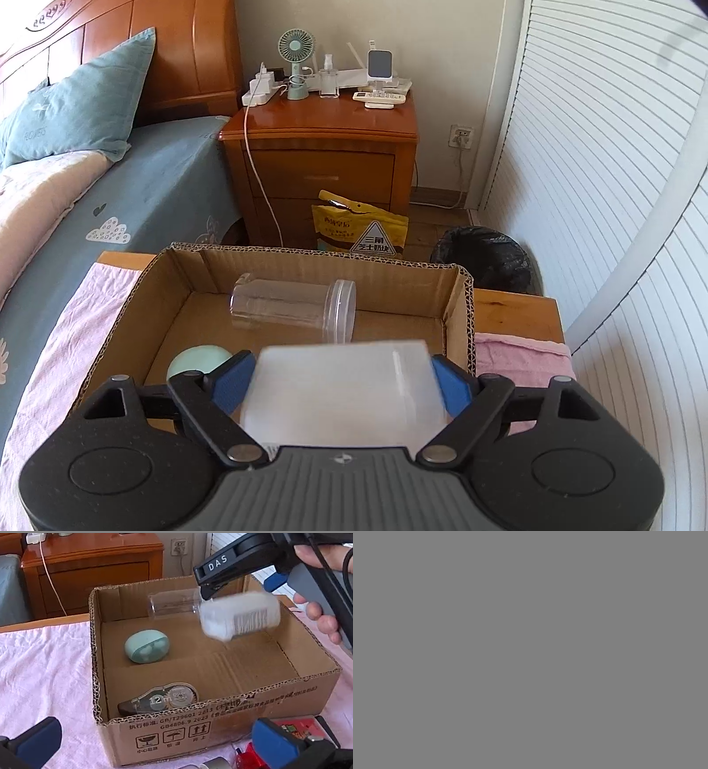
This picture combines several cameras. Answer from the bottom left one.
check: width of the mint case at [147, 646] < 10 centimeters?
yes
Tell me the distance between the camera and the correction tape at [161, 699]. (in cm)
31.2
